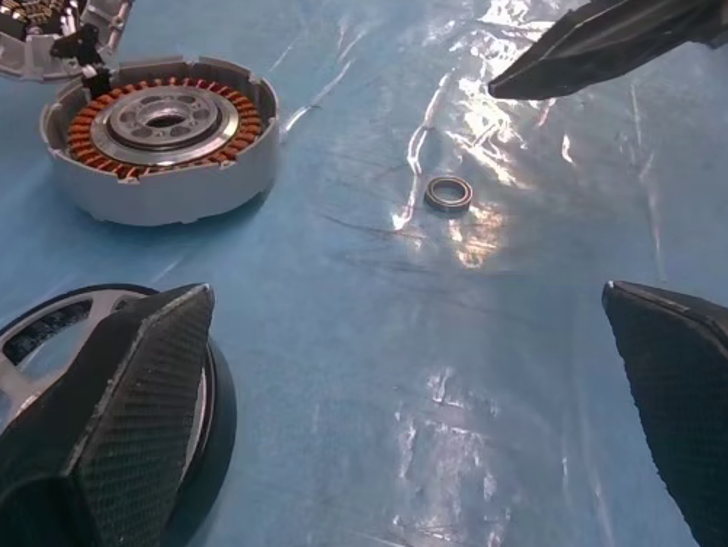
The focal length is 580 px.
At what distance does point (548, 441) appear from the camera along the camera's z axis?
174 millimetres

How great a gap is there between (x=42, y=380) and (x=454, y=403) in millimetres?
125

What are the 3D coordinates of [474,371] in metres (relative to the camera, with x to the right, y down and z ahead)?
(0.036, 0.032, 0.189)

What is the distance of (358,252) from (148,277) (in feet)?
0.258

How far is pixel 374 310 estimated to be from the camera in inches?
7.98

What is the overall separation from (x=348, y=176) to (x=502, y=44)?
16.7cm

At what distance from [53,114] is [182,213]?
0.233 ft

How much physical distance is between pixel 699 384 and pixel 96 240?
205 mm

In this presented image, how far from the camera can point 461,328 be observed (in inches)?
7.89

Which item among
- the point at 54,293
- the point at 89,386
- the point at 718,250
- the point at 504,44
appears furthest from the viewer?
the point at 504,44

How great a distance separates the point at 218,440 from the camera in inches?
5.32

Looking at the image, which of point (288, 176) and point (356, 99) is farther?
point (356, 99)

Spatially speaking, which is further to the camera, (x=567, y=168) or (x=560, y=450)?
(x=567, y=168)

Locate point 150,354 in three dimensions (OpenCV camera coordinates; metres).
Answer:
(-0.028, 0.011, 0.075)

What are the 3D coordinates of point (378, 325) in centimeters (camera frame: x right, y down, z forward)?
(0.5, 1.8, 19.8)

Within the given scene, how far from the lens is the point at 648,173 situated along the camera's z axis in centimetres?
26.8

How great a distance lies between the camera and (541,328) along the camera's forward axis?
203 mm

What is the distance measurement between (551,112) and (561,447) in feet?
0.622

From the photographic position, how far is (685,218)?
247 millimetres

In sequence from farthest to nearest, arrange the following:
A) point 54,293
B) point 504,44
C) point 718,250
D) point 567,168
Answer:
point 504,44
point 567,168
point 718,250
point 54,293

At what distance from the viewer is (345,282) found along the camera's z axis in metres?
0.210

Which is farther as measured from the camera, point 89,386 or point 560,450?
point 560,450

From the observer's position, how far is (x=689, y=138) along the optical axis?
0.289 m
